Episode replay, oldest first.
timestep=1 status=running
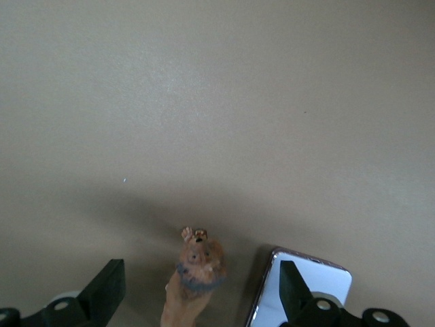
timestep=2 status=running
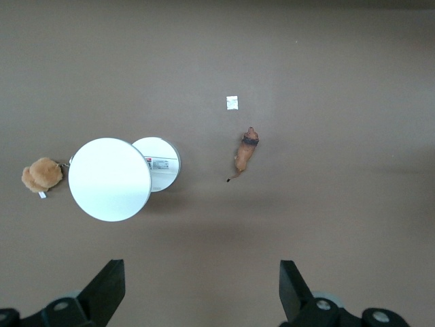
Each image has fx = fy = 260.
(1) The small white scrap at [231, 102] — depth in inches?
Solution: About 23 inches.
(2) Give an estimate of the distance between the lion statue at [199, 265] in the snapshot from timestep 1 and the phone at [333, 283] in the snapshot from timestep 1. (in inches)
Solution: About 5 inches.
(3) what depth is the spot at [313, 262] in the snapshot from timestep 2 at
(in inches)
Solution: About 25 inches.
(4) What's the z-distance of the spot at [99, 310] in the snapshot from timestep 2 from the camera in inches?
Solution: About 5 inches.
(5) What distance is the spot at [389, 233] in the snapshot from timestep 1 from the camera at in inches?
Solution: About 10 inches.
